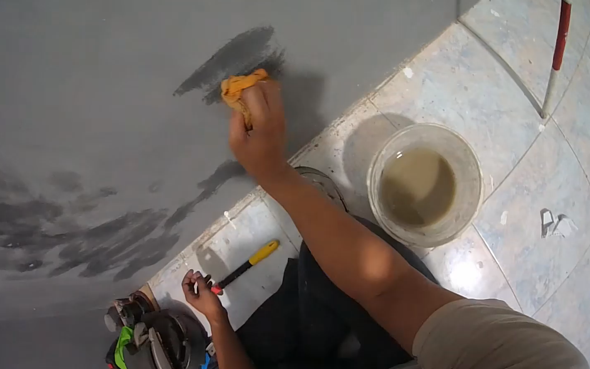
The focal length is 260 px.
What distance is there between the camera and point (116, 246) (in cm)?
52.0

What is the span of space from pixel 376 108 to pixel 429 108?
137 mm

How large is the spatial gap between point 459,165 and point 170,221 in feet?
2.192

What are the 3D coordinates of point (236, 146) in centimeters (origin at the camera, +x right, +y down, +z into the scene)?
(-8.1, -5.3, 34.3)

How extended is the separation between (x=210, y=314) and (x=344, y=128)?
1.883 ft

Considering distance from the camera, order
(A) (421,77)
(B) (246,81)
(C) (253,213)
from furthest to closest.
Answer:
(C) (253,213) → (A) (421,77) → (B) (246,81)

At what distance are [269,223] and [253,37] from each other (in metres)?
0.509

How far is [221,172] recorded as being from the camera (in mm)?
529

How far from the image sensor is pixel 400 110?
576 millimetres

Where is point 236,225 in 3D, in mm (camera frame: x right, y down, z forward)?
(-172, 121, 728)

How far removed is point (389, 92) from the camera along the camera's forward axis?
1.925 feet

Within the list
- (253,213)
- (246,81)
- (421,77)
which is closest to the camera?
(246,81)

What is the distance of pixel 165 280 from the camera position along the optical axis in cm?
85.5

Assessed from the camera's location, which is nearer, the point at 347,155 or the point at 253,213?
the point at 347,155

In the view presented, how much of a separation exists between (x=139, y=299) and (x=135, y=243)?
0.543 meters

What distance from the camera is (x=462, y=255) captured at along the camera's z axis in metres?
0.497

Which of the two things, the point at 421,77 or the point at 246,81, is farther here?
the point at 421,77

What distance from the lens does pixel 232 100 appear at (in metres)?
0.317

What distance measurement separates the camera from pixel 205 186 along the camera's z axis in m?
0.542

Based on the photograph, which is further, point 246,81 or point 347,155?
point 347,155

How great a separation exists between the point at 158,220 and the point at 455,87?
2.623ft

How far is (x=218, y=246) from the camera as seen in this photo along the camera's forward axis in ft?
2.460

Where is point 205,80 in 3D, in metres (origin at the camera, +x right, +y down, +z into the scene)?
(-0.117, -0.134, 0.298)
